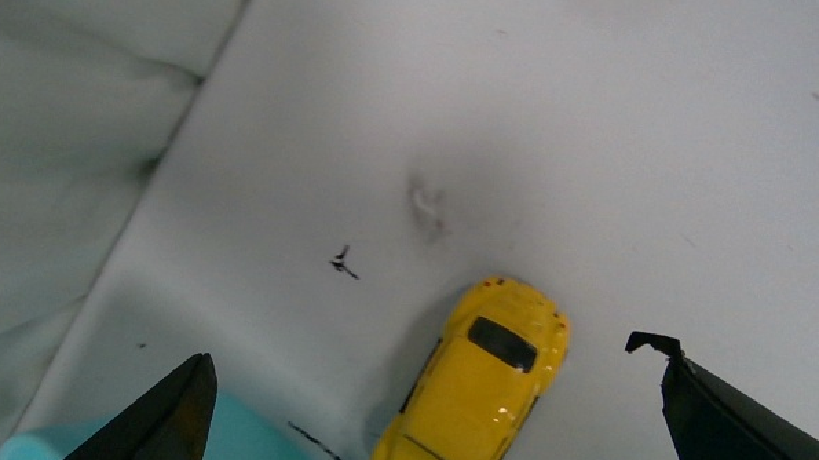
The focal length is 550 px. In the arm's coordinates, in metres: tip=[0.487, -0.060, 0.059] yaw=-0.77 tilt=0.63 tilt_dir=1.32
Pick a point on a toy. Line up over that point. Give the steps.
Toy: pixel (474, 420)
Spot straight below the gripper: (498, 306)
Error right in the picture ≈ -0.006 m
Error up in the picture ≈ -0.040 m
Picture right, in the arm's axes = (cos(yaw), sin(yaw)) = (cos(-0.77), sin(-0.77)) = (0.718, -0.696)
Picture up, in the arm's axes = (-sin(yaw), cos(yaw)) = (0.696, 0.718)
Move = error right × picture right + error up × picture up = -0.006 × (0.718, -0.696) + (-0.040) × (0.696, 0.718) = (-0.032, -0.025) m
New position = tip + move = (0.487, -0.060) + (-0.032, -0.025) = (0.455, -0.085) m
Distance to move = √((-0.032)² + (-0.025)²) = 0.041 m
Lined up already (within 0.02 m)? 0.041 ≥ 0.02, so no
